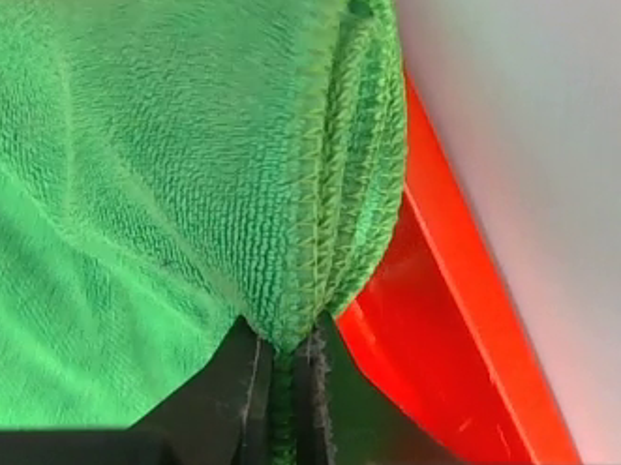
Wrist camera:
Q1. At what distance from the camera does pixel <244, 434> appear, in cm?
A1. I'd estimate 8.1 cm.

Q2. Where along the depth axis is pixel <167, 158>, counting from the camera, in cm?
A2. About 12.9 cm from the camera.

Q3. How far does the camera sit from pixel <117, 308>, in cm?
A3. I'd estimate 20.7 cm.

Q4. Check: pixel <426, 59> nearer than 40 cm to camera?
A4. yes

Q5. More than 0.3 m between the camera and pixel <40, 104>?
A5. no

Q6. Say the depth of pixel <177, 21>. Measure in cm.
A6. It's about 13.4 cm away.

